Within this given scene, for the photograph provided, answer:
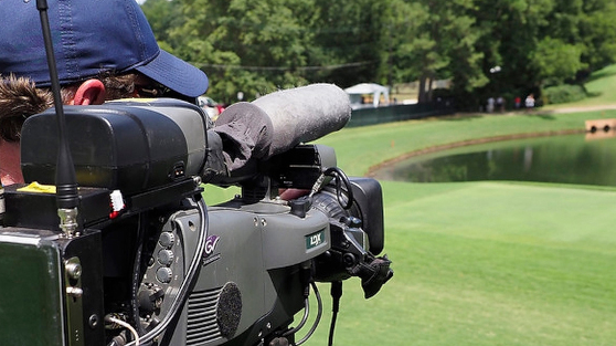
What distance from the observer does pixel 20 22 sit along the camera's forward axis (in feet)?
4.73

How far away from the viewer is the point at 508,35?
51.9m

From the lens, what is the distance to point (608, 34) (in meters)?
60.8

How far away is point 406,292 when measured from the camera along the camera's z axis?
749 cm

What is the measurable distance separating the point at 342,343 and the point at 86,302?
495 centimetres

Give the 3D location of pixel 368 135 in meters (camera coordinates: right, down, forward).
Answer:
(2.85, -1.78, 36.29)

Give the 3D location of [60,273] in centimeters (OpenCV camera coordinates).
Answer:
(-32, 13, 97)

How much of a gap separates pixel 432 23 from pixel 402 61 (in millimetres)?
4057

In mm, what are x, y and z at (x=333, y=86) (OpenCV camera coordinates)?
(63, -208, 1847)

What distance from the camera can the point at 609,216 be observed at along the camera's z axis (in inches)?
530

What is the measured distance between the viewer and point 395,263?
8.77 metres

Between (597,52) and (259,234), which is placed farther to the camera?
(597,52)

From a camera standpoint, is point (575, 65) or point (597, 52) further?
point (597, 52)

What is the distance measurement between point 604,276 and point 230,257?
7.90 m

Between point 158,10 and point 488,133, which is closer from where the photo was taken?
point 488,133

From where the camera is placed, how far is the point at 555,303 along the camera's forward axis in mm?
7334

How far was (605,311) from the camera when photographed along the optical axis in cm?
713

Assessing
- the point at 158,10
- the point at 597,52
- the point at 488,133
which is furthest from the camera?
the point at 158,10

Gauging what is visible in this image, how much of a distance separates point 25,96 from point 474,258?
8.26 m

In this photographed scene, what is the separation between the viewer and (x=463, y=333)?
626 centimetres

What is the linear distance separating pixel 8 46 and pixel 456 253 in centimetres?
841

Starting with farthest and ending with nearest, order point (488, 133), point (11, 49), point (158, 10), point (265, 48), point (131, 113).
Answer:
point (158, 10) > point (265, 48) > point (488, 133) > point (11, 49) > point (131, 113)

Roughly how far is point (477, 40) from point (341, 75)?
10.7 meters
